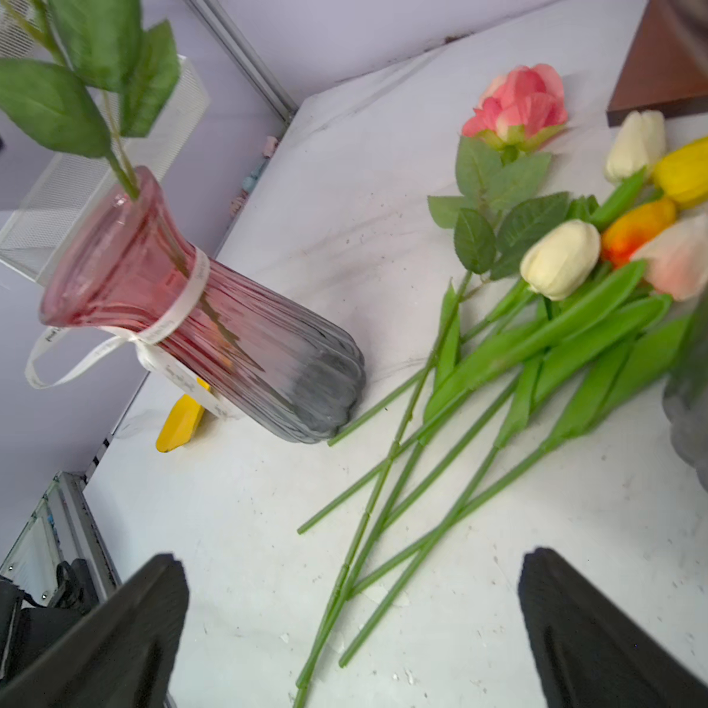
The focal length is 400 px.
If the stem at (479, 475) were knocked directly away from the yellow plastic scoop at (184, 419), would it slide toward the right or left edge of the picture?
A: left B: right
B
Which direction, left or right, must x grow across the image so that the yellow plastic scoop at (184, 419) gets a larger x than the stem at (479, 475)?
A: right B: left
B
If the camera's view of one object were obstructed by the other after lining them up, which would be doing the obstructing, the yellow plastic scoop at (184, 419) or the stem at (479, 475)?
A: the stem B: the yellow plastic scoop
A
